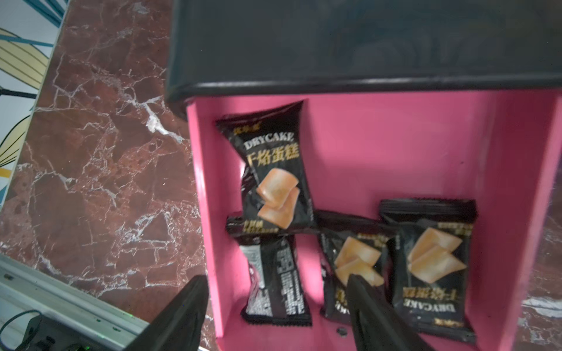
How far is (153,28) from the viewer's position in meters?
0.311

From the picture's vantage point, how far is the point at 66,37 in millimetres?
334

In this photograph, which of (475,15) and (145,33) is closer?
(475,15)

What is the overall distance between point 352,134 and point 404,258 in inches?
3.13

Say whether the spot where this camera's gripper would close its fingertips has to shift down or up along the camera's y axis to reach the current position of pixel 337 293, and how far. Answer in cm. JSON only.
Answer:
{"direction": "down", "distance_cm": 2.5}

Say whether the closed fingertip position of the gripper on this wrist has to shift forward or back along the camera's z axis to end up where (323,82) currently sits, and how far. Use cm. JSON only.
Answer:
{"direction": "back", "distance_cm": 1.8}

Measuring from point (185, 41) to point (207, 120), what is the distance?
0.039 metres

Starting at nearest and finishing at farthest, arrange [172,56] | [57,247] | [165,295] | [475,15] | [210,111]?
[475,15] → [172,56] → [210,111] → [165,295] → [57,247]

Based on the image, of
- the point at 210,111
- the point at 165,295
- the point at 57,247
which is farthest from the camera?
the point at 57,247

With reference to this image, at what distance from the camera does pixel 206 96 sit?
0.088m

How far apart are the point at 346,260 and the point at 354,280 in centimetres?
3.2

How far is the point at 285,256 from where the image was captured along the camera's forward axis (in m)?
0.130

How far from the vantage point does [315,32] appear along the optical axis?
0.256ft

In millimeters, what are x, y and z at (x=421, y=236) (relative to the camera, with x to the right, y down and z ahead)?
(89, 36, 120)

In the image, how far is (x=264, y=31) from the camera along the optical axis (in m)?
0.082

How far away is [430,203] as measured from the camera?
123mm

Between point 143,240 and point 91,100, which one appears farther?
point 91,100

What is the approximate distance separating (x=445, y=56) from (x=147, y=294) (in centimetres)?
37.0

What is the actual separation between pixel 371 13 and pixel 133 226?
1.136 ft

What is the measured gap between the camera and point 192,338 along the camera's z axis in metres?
0.082

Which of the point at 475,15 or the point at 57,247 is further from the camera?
the point at 57,247

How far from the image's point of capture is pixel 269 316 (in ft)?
0.469

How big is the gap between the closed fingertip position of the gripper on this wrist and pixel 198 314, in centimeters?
3.7

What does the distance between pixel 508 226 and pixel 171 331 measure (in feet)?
0.518

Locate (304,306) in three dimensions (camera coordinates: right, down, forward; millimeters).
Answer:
(21, 92, 146)

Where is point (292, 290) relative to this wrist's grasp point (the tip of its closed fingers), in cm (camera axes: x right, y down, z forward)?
(1.1, 2.6, 4.3)

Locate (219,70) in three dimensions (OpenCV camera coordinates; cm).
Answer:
(-2.4, -4.0, 8.3)
